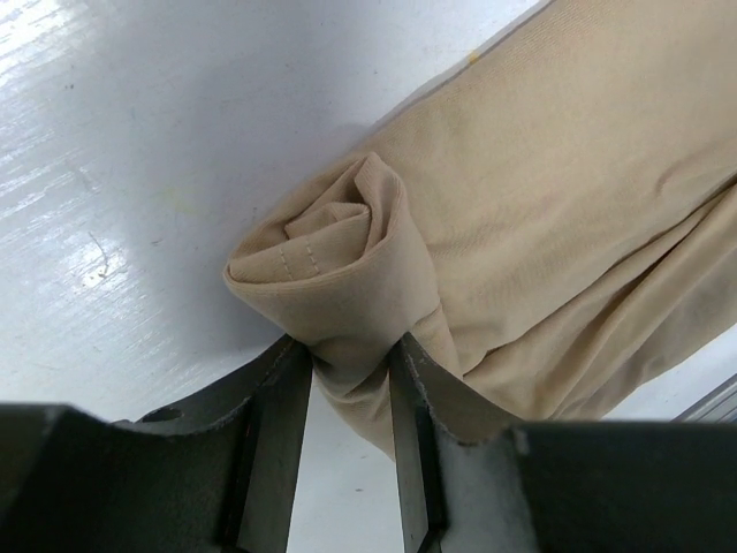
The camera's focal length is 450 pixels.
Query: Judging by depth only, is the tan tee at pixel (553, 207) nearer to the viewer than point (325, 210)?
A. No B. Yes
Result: A
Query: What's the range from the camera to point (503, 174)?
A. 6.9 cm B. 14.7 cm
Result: B
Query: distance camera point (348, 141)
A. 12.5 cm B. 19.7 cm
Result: A
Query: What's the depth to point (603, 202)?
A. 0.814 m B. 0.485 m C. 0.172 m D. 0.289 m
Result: C
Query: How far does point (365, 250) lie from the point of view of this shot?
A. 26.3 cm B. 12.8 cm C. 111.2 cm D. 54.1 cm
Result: B
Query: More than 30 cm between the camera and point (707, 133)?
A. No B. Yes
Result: A
